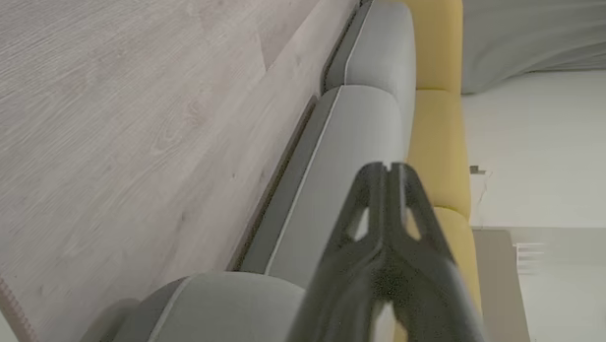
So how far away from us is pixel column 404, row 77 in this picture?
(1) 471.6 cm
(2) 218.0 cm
(2)
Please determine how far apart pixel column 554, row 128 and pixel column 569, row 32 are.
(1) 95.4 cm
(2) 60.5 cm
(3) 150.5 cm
(1)
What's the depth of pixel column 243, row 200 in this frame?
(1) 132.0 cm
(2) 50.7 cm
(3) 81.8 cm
(1)
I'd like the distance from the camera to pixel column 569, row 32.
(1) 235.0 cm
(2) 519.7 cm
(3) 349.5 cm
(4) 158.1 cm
(3)
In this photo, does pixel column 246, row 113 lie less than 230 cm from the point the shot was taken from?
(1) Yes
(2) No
(1)
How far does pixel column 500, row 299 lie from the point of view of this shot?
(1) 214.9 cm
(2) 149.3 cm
(1)
